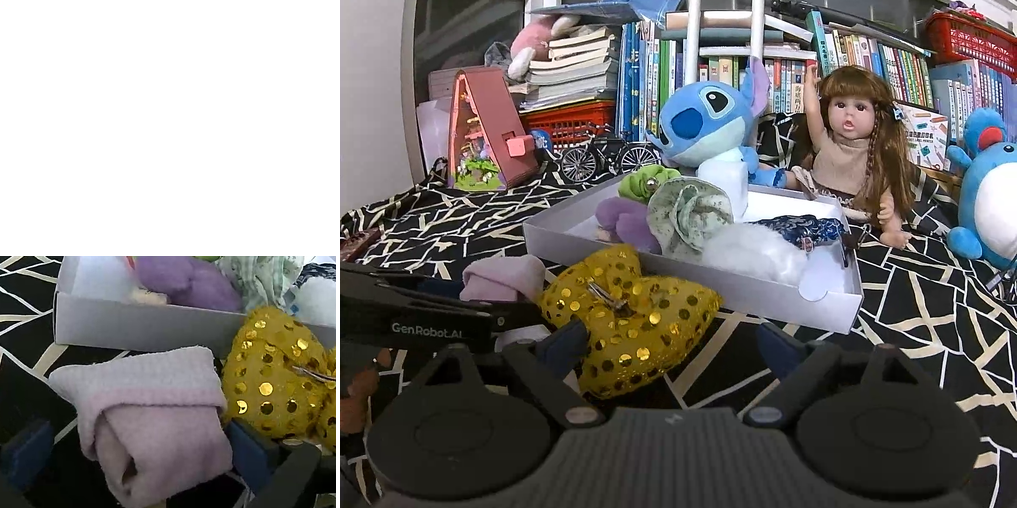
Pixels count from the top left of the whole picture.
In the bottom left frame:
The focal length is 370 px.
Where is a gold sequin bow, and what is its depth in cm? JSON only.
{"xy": [313, 391], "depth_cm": 16.1}
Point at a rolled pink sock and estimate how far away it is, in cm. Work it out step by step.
Pixel: (155, 415)
Endpoints: (80, 444), (226, 402)
Size in pixels = √((226 − 80)² + (444 − 402)²) = 152 px
Physical size ≈ 5.9 cm
Depth = focal length × physical size / size in pixels = 370 × 5.9 / 152 = 14.4 cm
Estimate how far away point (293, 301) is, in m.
0.264
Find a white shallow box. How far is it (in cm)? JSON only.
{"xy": [145, 325], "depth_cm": 21.7}
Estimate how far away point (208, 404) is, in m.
0.142
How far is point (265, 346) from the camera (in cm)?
17.4
